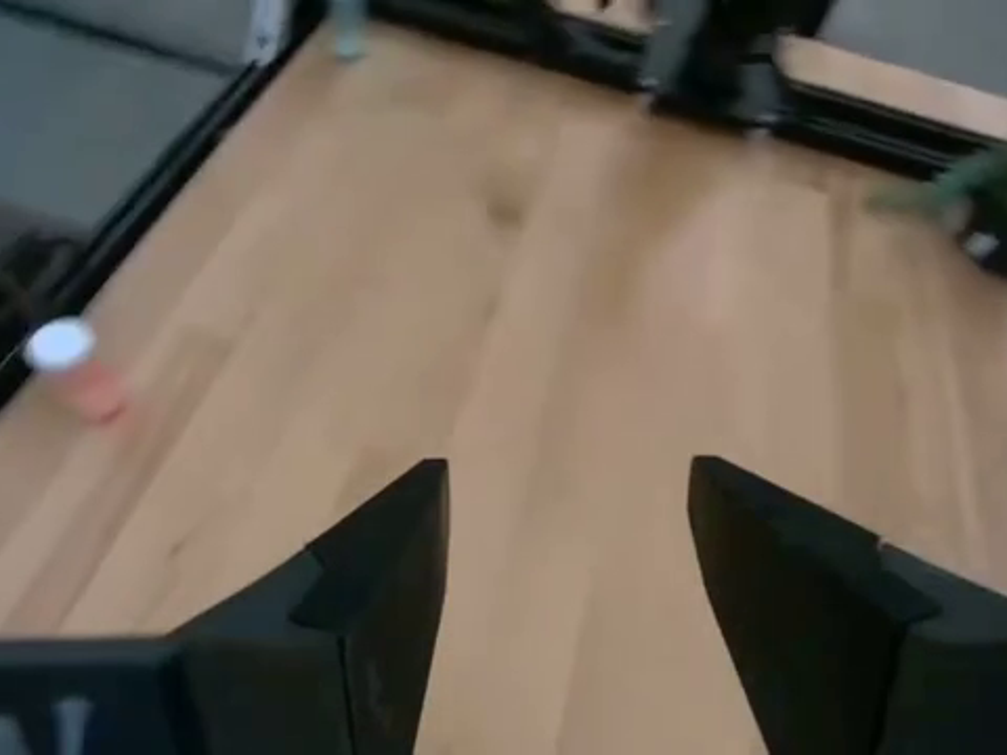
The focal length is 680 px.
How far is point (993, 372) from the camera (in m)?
0.49
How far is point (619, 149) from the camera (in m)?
0.57
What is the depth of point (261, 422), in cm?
38.7
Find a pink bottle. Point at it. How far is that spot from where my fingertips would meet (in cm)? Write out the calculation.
Where the fingertips would meet: pixel (588, 490), depth ≈ 10.9 cm
Pink bottle: pixel (61, 347), depth ≈ 32.5 cm
Forward = object depth − fingertip depth = 32.5 − 10.9 = 21.6 cm
Right of the fingertips ≈ -23.3 cm
Down from the fingertips ≈ -3.2 cm
Straight-line distance = √(forward² + right² + down²) = √(21.6² + (-23.3)² + (-3.2)²) = 31.9 cm
